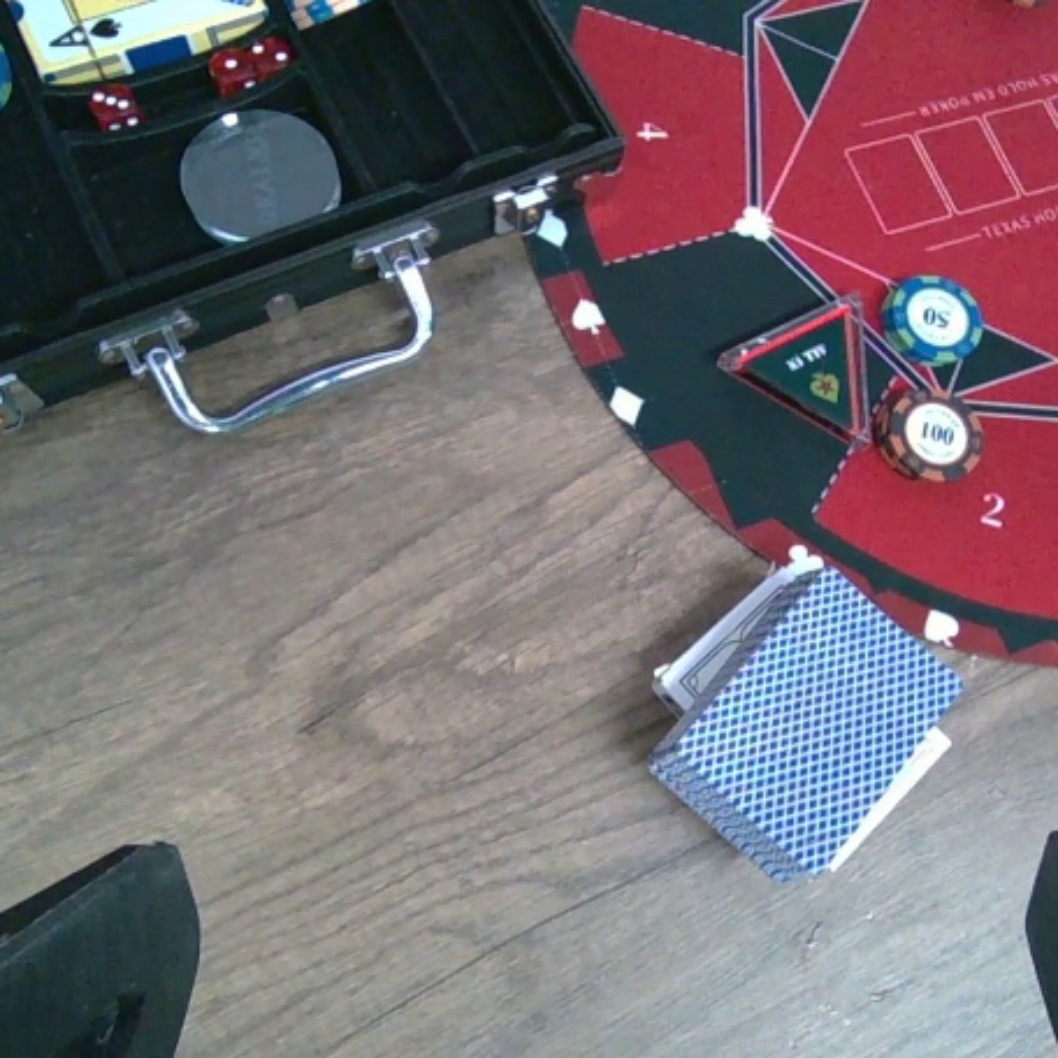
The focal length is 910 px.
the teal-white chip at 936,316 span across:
4 cm
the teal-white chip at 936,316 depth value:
38 cm
